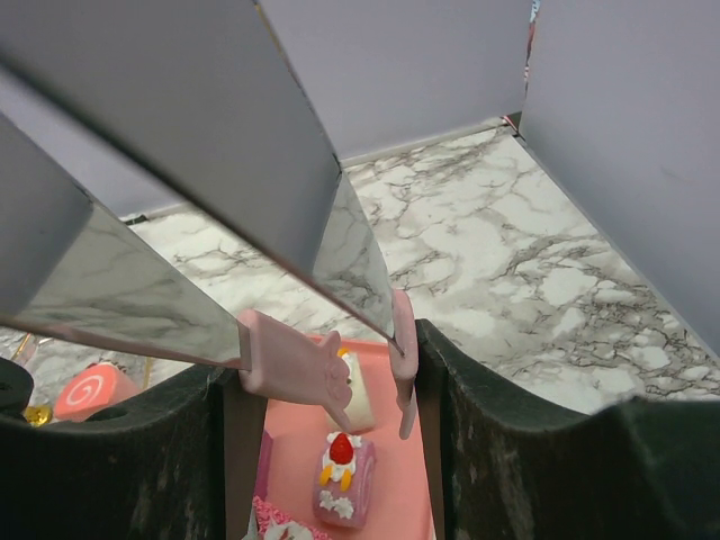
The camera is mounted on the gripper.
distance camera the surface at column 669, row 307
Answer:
In camera coordinates, the surface at column 669, row 307 has a depth of 41.8 cm.
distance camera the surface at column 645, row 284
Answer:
In camera coordinates, the surface at column 645, row 284 has a depth of 43.6 cm.
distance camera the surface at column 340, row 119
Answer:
In camera coordinates, the surface at column 340, row 119 has a depth of 57.9 cm.
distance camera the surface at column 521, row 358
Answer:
In camera coordinates, the surface at column 521, row 358 has a depth of 39.1 cm.
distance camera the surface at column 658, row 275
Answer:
In camera coordinates, the surface at column 658, row 275 has a depth of 44.3 cm.
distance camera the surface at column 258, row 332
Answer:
In camera coordinates, the surface at column 258, row 332 has a depth of 9.7 cm.
